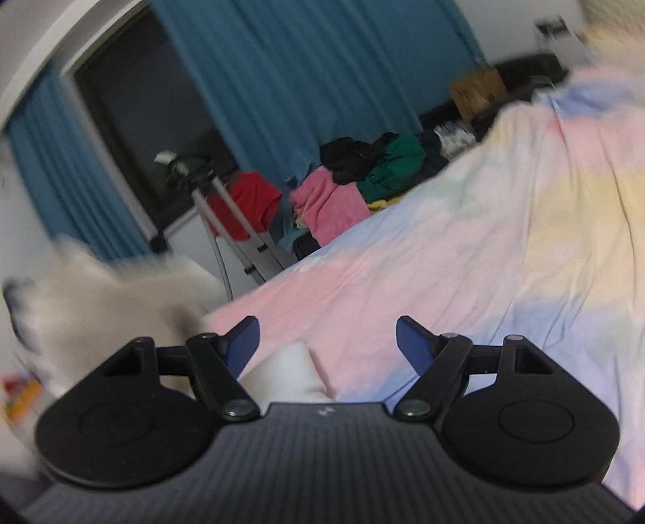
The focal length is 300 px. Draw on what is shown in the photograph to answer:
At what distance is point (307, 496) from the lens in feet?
0.12

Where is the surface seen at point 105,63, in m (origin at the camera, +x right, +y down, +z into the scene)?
(-1.703, -1.475, 1.438)

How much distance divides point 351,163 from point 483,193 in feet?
3.28

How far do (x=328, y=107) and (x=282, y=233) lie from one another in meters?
0.82

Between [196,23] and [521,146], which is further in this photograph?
[196,23]

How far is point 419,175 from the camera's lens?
118.6 centimetres

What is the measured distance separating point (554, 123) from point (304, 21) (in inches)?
63.81

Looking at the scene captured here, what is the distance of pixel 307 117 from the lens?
1663 mm

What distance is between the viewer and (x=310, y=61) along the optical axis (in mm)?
1531

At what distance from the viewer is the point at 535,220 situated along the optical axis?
0.38m

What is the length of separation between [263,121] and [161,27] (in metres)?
1.18

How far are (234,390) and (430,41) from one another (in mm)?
2157

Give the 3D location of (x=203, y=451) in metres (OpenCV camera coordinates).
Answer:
(-0.025, 0.038, 0.046)

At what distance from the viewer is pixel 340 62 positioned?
5.136 ft

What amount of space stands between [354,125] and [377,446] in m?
1.87

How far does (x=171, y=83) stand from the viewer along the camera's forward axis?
1.60m

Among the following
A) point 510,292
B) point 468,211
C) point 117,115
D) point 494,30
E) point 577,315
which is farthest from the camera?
point 117,115

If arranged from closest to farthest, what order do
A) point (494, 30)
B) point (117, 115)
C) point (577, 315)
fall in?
point (577, 315) < point (494, 30) < point (117, 115)

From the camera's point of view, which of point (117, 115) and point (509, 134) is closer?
point (509, 134)

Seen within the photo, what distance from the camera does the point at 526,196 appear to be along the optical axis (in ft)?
1.39

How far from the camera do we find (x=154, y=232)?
1942mm

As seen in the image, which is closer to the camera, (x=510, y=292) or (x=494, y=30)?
(x=510, y=292)

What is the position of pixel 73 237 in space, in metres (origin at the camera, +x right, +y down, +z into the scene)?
(-2.049, -0.157, 1.763)
